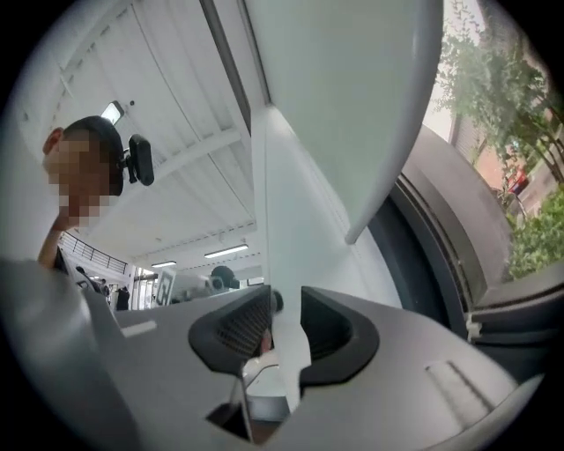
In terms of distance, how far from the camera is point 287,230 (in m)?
0.281

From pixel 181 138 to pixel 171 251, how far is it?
328.3cm

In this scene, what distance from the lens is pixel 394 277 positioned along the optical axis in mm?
186

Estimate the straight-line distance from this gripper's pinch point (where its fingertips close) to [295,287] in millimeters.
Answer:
133

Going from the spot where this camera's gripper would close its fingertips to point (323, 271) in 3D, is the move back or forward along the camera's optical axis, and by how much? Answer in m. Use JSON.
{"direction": "forward", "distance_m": 0.121}

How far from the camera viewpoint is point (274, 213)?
30.7 cm

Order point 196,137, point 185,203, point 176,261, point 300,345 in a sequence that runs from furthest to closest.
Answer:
point 176,261
point 185,203
point 196,137
point 300,345

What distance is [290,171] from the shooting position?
0.372 m

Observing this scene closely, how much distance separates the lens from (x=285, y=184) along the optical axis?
34.8 centimetres

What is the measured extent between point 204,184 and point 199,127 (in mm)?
847

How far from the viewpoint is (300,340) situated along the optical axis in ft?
0.577

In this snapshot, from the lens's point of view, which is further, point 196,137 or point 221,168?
point 221,168

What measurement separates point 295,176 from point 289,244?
0.198 meters

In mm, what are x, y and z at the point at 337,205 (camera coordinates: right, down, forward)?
(121, -41, 289)

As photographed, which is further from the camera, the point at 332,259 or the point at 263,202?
the point at 263,202

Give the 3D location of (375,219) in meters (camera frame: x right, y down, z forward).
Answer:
(0.174, -0.007, 0.223)

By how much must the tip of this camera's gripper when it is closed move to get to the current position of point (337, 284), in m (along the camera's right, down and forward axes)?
(0.101, 0.054, 0.105)

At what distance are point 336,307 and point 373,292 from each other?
187 millimetres

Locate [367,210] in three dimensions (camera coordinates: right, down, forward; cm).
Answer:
(12.1, -2.0, 17.3)

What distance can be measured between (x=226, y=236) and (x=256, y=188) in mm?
2902

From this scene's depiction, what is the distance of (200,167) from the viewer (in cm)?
155.2

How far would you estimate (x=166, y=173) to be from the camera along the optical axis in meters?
1.332

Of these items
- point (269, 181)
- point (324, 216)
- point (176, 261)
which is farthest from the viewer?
point (176, 261)

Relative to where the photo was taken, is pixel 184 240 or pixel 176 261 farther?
pixel 176 261

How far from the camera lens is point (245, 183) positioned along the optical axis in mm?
1957

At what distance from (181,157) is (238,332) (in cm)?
190.5

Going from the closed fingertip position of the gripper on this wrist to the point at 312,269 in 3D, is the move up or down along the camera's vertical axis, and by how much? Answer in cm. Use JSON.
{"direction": "down", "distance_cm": 3.2}
